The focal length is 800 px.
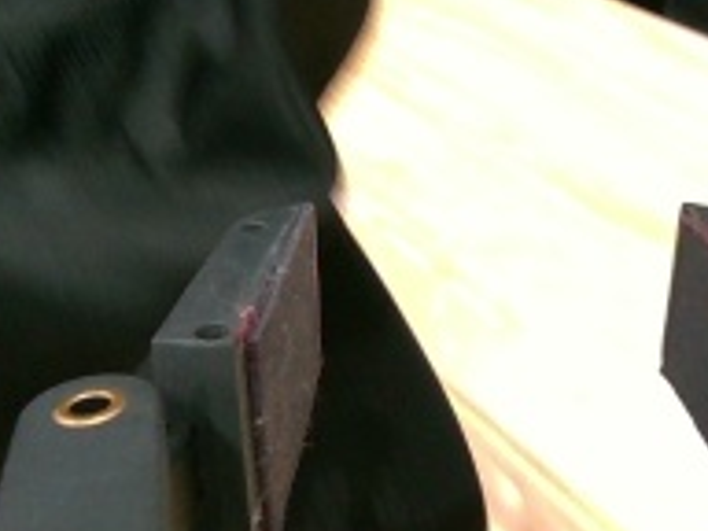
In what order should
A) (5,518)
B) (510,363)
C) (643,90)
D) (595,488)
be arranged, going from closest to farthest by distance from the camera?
(5,518)
(595,488)
(510,363)
(643,90)

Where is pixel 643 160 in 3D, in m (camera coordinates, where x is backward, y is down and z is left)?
(-0.434, -0.059, -0.163)

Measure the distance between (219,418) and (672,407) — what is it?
0.290 m

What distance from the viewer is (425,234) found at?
1.370 ft

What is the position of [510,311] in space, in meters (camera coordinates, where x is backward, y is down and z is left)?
(-0.372, 0.021, -0.074)

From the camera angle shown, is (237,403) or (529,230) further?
(529,230)

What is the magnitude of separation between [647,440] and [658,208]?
14.2 cm

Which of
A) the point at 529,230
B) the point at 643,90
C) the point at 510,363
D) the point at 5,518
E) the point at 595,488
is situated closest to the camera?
the point at 5,518

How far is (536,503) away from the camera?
303 millimetres

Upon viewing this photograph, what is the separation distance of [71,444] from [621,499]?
272mm

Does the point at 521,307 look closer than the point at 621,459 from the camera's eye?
No

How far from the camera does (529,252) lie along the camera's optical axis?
1.305 ft

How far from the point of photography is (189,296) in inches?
3.20

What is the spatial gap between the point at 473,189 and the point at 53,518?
1.289 ft

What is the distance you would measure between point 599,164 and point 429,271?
4.82 inches

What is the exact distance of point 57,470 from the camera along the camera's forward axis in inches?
2.52

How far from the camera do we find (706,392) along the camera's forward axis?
9.4 cm

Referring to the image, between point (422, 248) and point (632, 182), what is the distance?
123 mm

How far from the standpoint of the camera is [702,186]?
41.3 centimetres

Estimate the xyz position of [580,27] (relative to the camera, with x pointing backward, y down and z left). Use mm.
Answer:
(-546, -167, -160)

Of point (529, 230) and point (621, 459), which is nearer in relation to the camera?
point (621, 459)

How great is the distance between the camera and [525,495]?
0.306m

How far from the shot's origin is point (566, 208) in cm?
41.6
